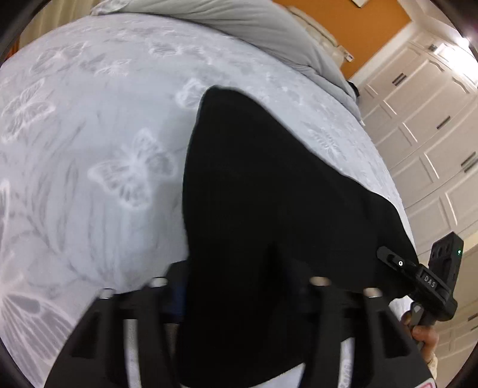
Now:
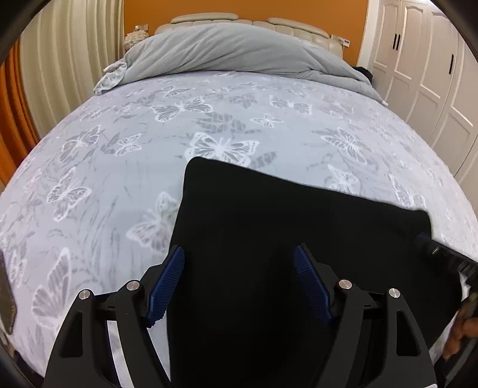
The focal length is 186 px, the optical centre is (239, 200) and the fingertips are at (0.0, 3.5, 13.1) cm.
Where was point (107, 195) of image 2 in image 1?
[73, 117]
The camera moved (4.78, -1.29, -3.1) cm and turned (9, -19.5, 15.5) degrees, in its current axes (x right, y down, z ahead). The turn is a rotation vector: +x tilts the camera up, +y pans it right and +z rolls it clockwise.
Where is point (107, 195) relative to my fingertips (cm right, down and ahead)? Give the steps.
Same point in image 1: (73, 117)
Lens distortion: too large to triangulate
Depth by eye ≈ 20.2 cm
Right of the camera ≈ -17.7 cm
Down from the camera ≈ -0.6 cm
Offset = (right, down, depth) − fingertips = (-17.7, -0.6, 20.2) − (0.0, 3.5, 13.1) = (-17.7, -4.1, 7.1) cm
Between the fingers? no
